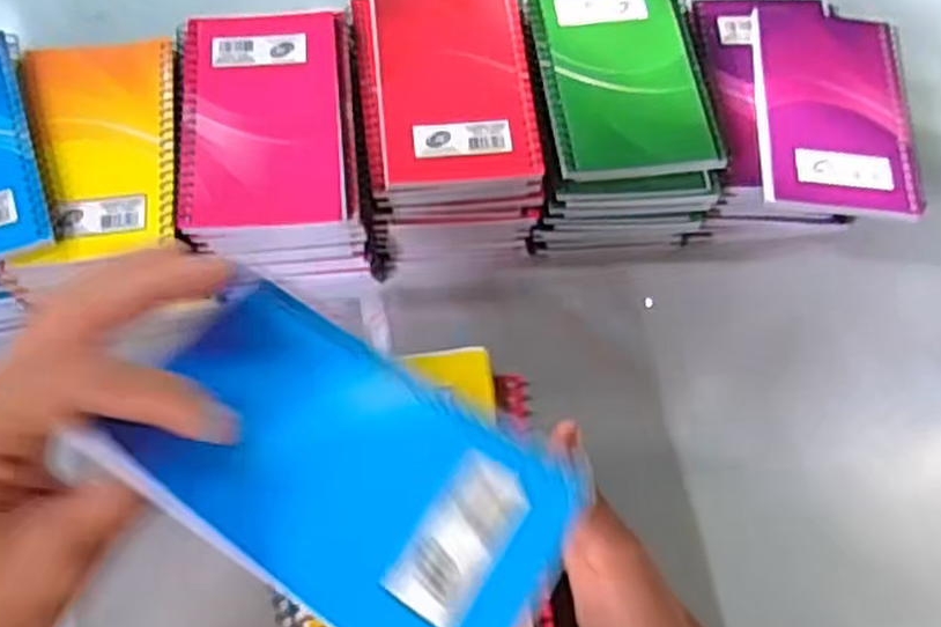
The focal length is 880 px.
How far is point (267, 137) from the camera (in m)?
0.455
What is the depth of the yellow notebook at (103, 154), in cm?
45.4
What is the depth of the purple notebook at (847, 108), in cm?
49.4
